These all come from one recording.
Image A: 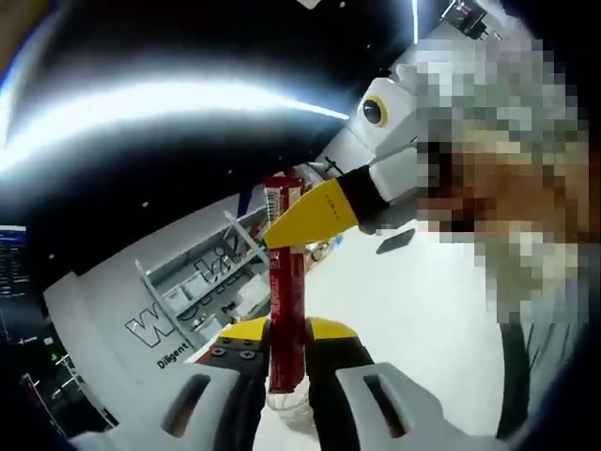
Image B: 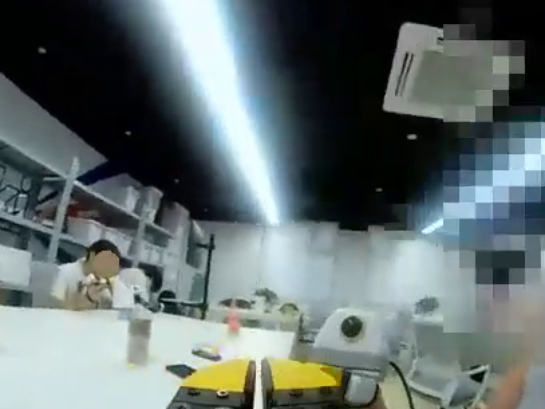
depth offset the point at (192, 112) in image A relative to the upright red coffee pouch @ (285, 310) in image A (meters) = 1.59
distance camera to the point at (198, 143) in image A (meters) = 2.18
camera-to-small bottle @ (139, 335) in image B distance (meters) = 0.71
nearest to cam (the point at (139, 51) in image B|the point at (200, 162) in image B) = point at (139, 51) in image B
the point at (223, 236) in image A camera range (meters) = 3.00
